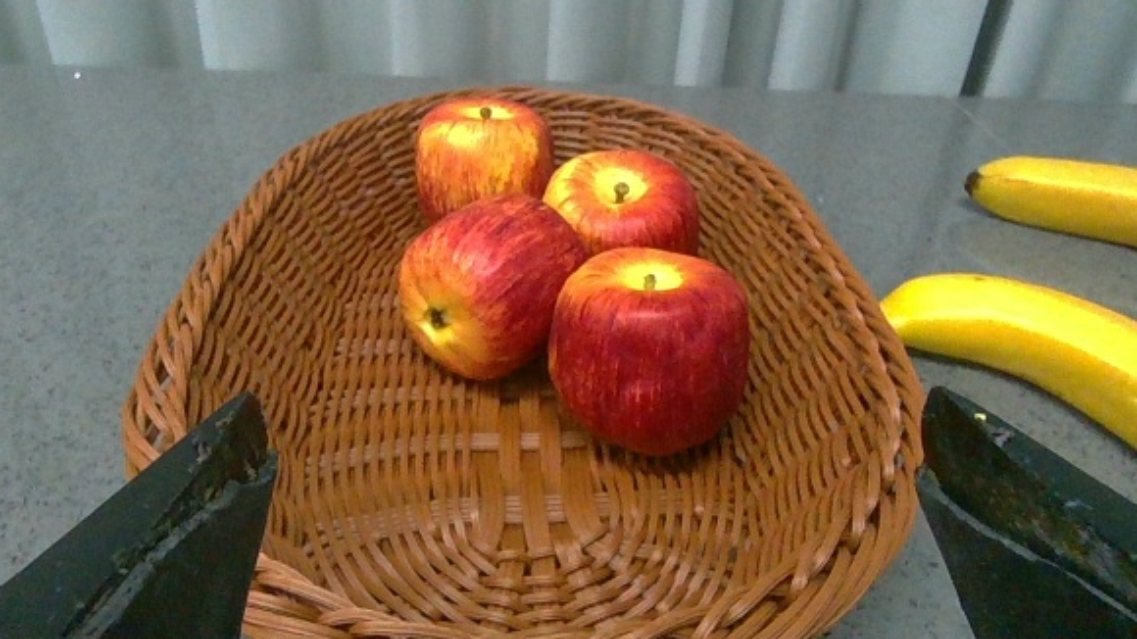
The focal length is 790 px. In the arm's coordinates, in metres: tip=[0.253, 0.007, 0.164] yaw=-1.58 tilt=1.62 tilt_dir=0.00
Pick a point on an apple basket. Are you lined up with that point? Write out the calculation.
Apple basket: pixel (198, 324)
Going straight down, the gripper lands: below the picture
Offset right in the picture ≈ -0.109 m
Offset up in the picture ≈ 0.134 m
Picture right, in the arm's axes = (cos(yaw), sin(yaw)) = (cos(-1.58), sin(-1.58)) = (-0.009, -1.000)
Picture up, in the arm's axes = (-sin(yaw), cos(yaw)) = (1.000, -0.009)
Move = offset right × picture right + offset up × picture up = -0.109 × (-0.009, -1.000) + 0.134 × (1.000, -0.009) = (0.135, 0.108) m
Goal = tip + move = (0.253, 0.007) + (0.135, 0.108) = (0.388, 0.115) m
Length of the move = √(0.135² + 0.108²) = 0.173 m
Lined up (within 0.02 m)? 0.173 ≥ 0.02, so no
